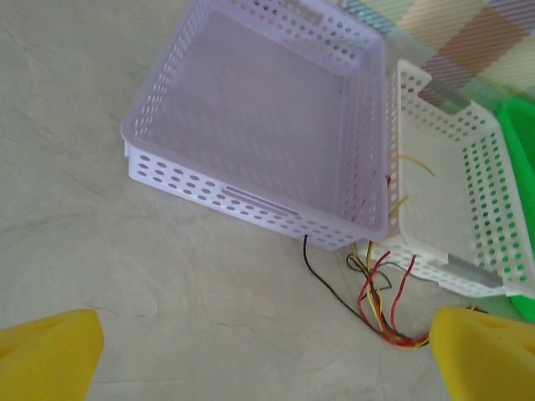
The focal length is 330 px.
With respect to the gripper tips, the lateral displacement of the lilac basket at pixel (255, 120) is 0.009 m to the left.
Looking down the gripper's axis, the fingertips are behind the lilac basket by 0.349 m.
